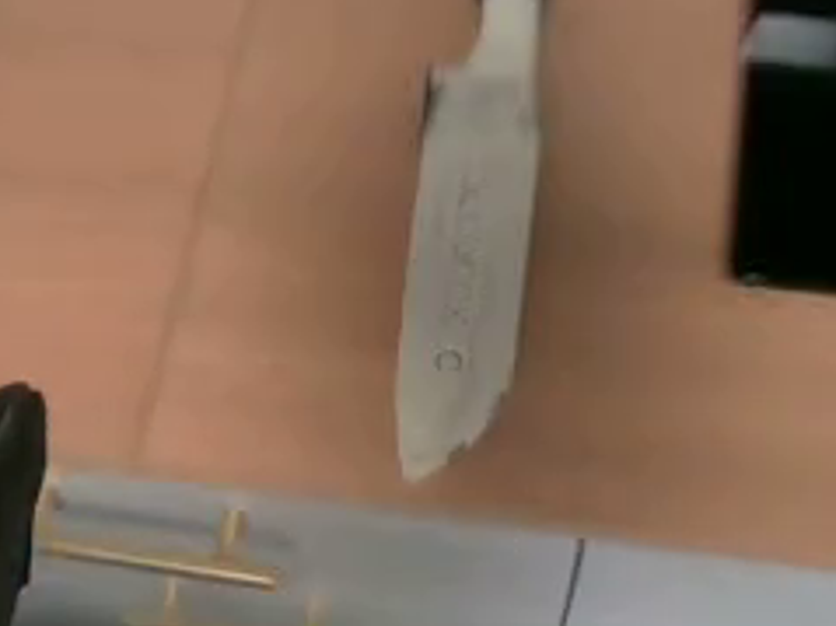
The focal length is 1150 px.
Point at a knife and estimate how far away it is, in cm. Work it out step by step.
Pixel: (477, 155)
Endpoints: (420, 147), (535, 160)
Span in pixels = √((535 - 420)² + (160 - 147)²) = 116 px
Real span ≈ 4.2 cm
Depth = focal length · real span / span in pixels = 1150 · 4.2 / 116 = 41.6 cm
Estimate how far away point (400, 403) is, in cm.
39.6
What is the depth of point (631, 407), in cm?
39.1
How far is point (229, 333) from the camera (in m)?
0.412
